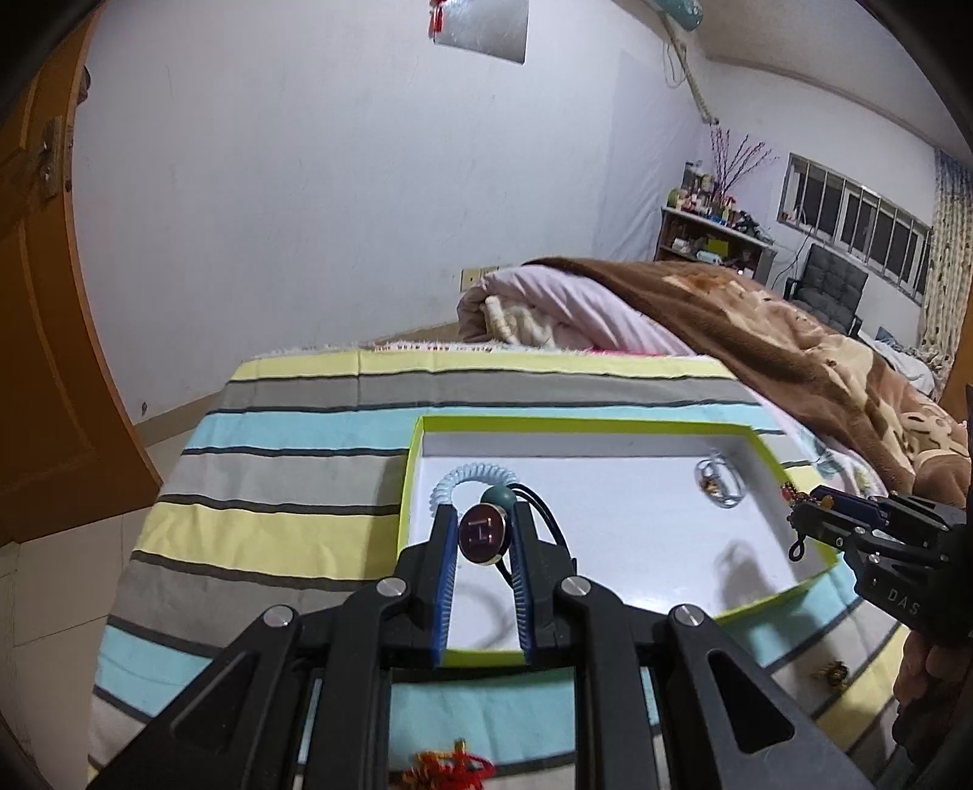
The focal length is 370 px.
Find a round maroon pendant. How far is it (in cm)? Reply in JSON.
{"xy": [484, 522], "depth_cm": 10.9}
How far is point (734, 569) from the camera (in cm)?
18.7
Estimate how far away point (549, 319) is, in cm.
61.1
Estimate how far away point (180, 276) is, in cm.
74.7
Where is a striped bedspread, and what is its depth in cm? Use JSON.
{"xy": [278, 503], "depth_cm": 20.7}
